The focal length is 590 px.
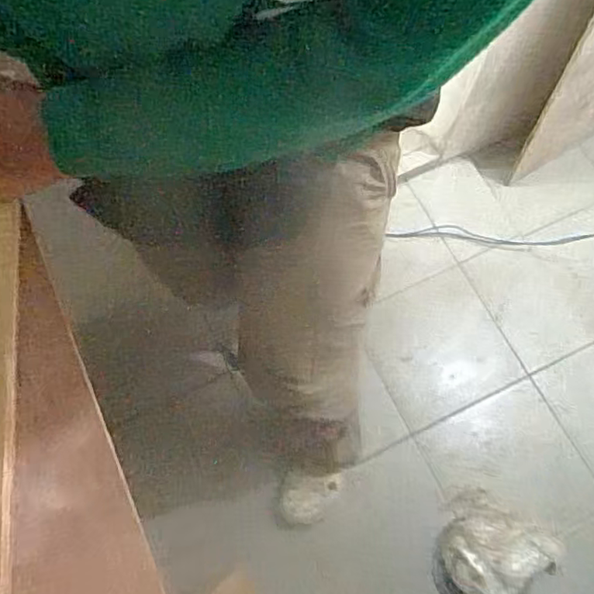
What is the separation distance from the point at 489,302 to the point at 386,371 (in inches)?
11.34

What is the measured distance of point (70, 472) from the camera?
400 millimetres

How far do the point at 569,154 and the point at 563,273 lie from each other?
0.300 metres

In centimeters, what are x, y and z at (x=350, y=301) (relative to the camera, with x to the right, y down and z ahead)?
(6.0, 0.5, 65.7)

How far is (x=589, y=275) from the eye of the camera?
1.410m

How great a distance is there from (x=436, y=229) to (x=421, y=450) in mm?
516

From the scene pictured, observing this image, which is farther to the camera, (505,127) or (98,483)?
(505,127)

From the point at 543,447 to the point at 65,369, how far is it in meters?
1.155

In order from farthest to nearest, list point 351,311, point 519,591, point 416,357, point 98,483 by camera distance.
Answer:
1. point 416,357
2. point 519,591
3. point 351,311
4. point 98,483

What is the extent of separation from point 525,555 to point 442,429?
286 mm

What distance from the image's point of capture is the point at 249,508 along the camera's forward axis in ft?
4.179

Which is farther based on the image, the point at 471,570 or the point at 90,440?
the point at 471,570

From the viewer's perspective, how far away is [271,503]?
1276 mm

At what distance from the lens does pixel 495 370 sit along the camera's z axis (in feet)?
4.352

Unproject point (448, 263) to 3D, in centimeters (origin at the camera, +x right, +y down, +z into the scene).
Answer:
(36.0, -8.1, 140.3)

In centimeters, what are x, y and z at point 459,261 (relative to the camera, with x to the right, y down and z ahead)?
(38.5, -8.4, 140.2)

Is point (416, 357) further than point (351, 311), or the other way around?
point (416, 357)

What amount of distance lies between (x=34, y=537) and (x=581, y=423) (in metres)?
1.238

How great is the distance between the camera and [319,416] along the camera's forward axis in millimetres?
902

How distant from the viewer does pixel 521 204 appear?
1.422m

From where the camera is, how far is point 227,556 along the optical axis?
4.023 ft

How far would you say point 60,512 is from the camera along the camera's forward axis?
0.392m

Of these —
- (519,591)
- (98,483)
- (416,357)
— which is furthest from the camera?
(416,357)
